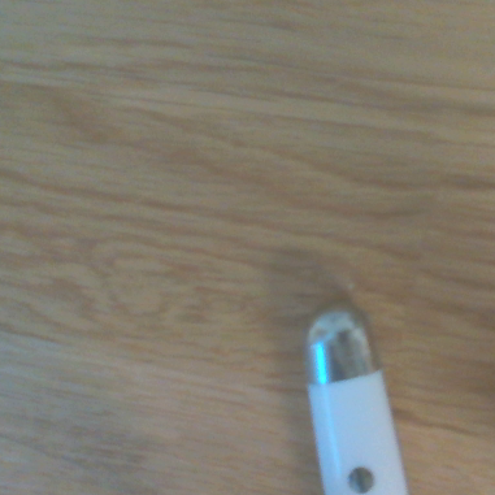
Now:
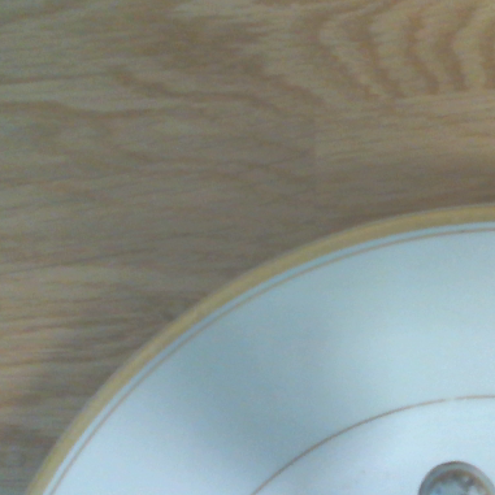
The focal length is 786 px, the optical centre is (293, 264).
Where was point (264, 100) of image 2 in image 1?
out of view
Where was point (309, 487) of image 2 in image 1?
out of view
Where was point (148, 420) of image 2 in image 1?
out of view
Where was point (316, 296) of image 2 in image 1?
out of view
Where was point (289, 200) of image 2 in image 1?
out of view
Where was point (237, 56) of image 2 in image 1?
out of view
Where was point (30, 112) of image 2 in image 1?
out of view
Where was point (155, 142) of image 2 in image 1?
out of view
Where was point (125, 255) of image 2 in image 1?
out of view
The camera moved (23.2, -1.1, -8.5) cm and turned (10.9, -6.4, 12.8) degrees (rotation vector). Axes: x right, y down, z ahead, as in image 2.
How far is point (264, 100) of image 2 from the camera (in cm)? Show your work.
In image 1: out of view, so can't triangulate
Estimated depth ≈ 21.5 cm
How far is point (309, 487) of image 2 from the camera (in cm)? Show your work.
In image 1: out of view, so can't triangulate
Estimated depth ≈ 19.1 cm
